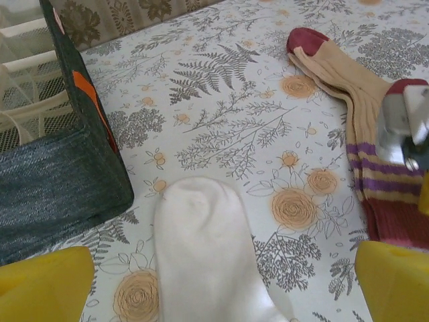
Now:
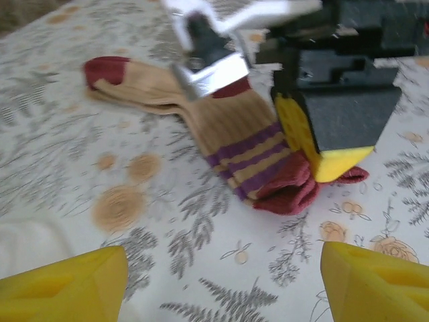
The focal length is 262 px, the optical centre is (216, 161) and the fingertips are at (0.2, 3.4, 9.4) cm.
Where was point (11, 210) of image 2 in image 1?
[209, 167]
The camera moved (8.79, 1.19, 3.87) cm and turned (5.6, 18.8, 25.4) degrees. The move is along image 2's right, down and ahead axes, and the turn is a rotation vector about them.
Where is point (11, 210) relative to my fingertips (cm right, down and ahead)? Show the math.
In image 1: (209, 167)
Lens distortion: small
Corrected for the turn = (209, 167) rotated by (-5.6, -18.8, -25.4) degrees = (131, 216)
Parallax in x = 131 - 11 = 120 px
Pixels from centre = 131 - 216 = -85 px
Depth = (focal length · move right - pixels from centre · move ahead) / parallax = (262 · 8.79 - (-85) · 3.87) / 120 = (2302.98 - (-328.95)) / 120 = 2631.93 / 120 = 21.9 cm
Right of the camera ≈ -17.4 cm
Down from the camera ≈ 4.1 cm
Offset = (right, down, depth) - fingertips = (-17.4, 4.1, 21.9) - (0.2, 3.4, 9.4) = (-17.6, 0.7, 12.5) cm
Is that point where the fingertips would close? no
